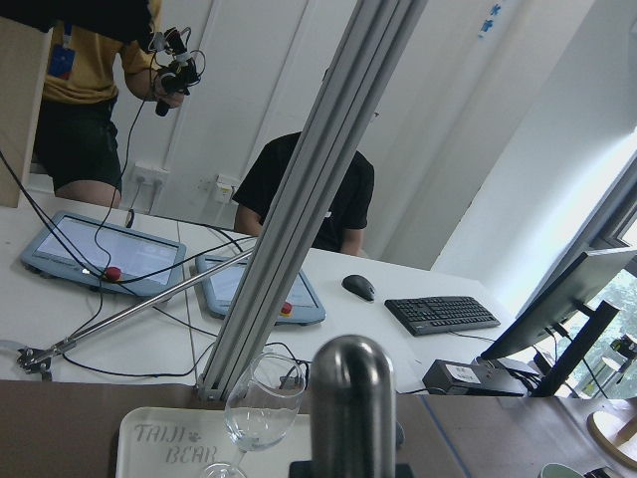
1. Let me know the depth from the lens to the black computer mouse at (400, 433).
74.6 cm.
